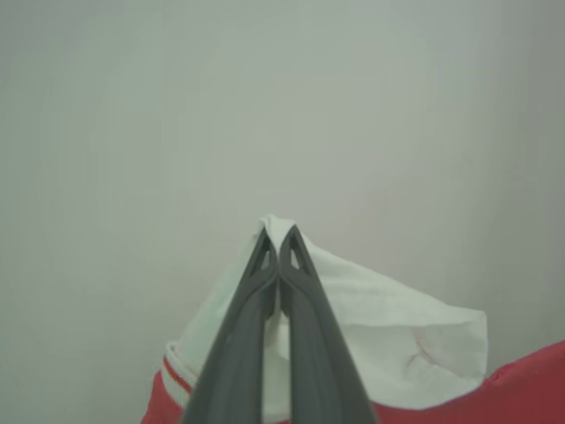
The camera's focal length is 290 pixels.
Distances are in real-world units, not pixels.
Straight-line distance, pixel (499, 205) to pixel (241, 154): 54 centimeters.
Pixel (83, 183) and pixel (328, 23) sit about 40 centimeters from each other.
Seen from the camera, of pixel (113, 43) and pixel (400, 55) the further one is pixel (400, 55).
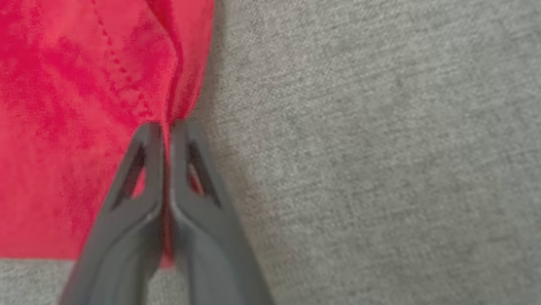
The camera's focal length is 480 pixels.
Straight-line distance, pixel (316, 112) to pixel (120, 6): 5 centimeters.
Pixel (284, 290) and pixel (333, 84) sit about 5 centimeters from each other.
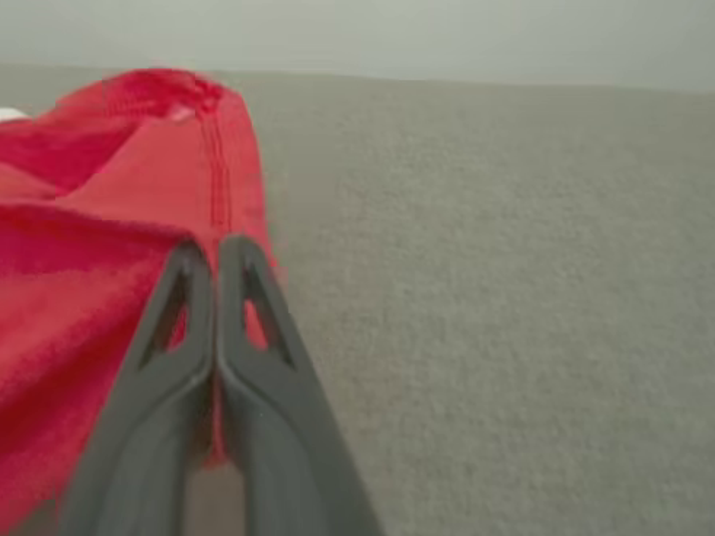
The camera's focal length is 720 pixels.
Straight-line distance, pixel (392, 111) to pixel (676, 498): 23 centimeters.
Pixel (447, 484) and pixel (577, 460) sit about 4 centimeters from each other.
